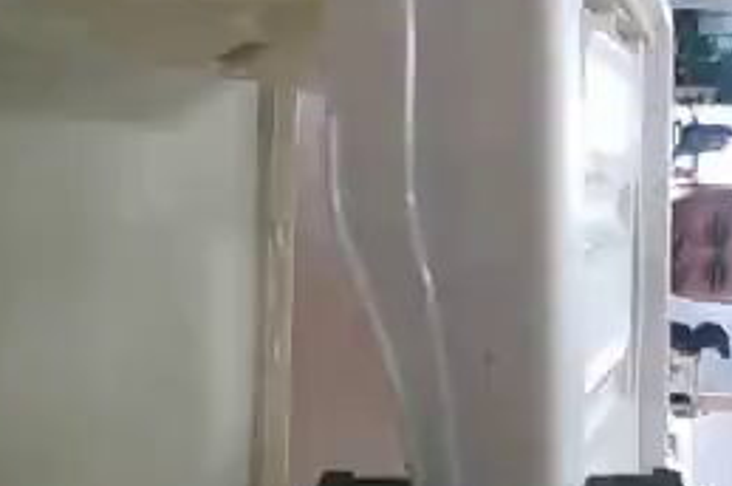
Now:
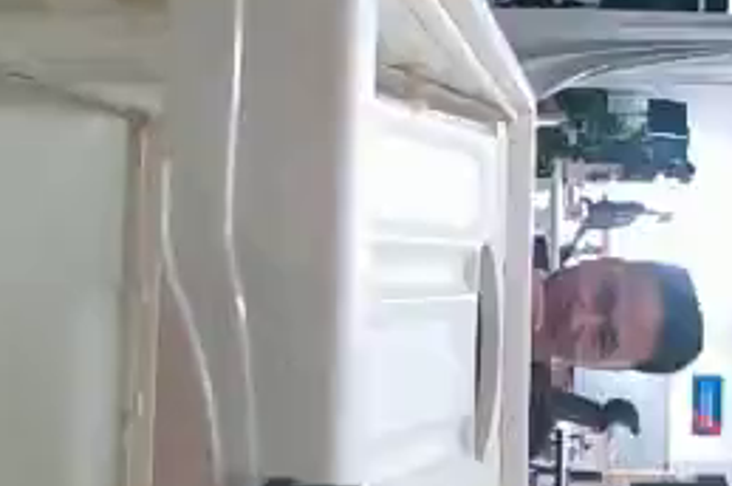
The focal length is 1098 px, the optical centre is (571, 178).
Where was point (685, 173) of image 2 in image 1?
out of view
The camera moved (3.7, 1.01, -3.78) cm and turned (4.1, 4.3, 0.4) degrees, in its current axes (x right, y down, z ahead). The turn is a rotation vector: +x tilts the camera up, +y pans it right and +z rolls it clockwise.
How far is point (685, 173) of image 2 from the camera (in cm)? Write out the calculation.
Match in image 1: out of view, so can't triangulate
Estimated depth: about 701.0 cm
